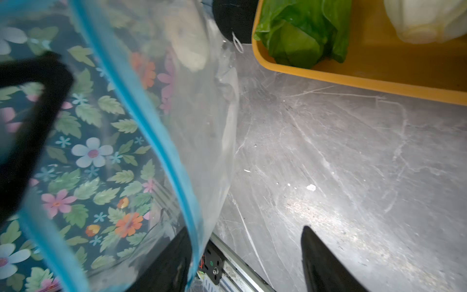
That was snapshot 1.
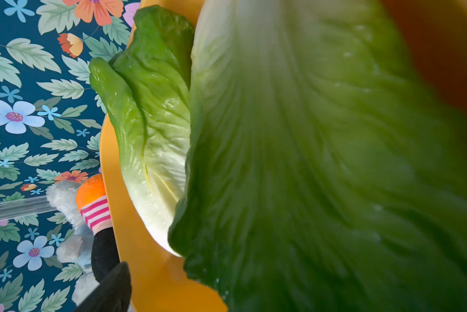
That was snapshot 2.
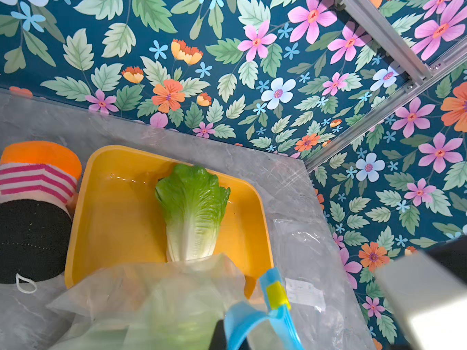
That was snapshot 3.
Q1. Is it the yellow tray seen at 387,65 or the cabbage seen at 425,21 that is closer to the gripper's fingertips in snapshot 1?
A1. cabbage

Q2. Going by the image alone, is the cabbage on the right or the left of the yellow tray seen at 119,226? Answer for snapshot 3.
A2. right

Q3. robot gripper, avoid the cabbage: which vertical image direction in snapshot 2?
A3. down

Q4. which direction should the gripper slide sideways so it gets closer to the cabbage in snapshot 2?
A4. left

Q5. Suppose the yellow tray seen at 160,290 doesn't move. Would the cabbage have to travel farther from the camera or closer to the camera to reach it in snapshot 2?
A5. farther

